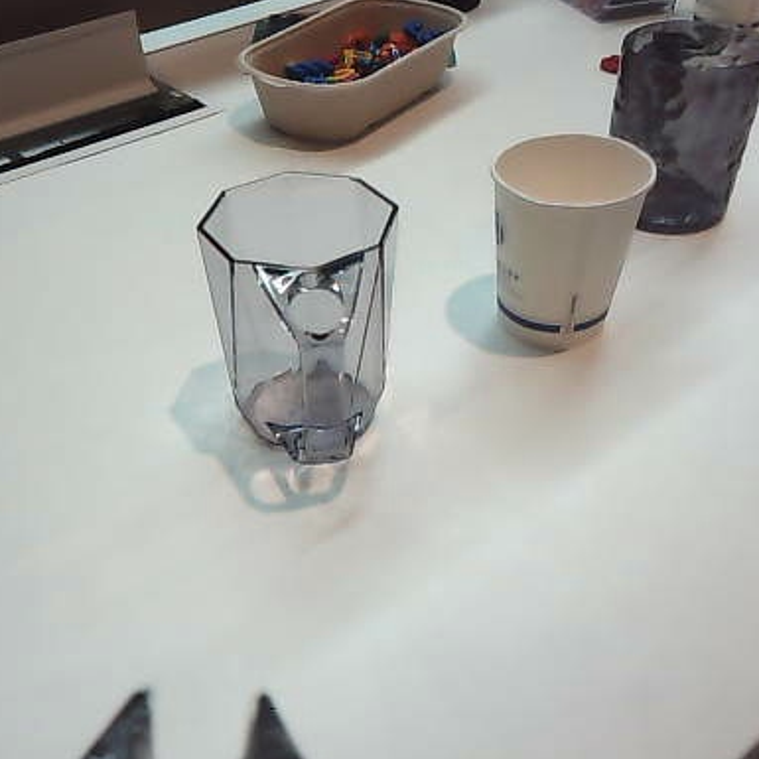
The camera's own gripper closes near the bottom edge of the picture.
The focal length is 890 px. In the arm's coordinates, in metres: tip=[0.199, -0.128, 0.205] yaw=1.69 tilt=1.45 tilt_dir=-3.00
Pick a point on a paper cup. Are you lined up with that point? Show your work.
Paper cup: at (568, 243)
Going straight down, the gripper lands: below the picture
Gap right in the picture ≈ 0.117 m
Gap up in the picture ≈ 0.302 m
Picture right, in the arm's axes = (cos(yaw), sin(yaw)) = (cos(1.69), sin(1.69)) = (-0.119, 0.993)
Picture up, in the arm's axes = (-sin(yaw), cos(yaw)) = (-0.993, -0.119)
Move = gap right · picture right + gap up · picture up = 0.117 · (-0.119, 0.993) + 0.302 · (-0.993, -0.119) = (-0.314, 0.080) m
New position = tip + move = (0.199, -0.128) + (-0.314, 0.080) = (-0.115, -0.048) m
Distance to move = √((-0.314)² + 0.080²) = 0.324 m
Lined up (within 0.02 m)? 0.324 ≥ 0.02, so no
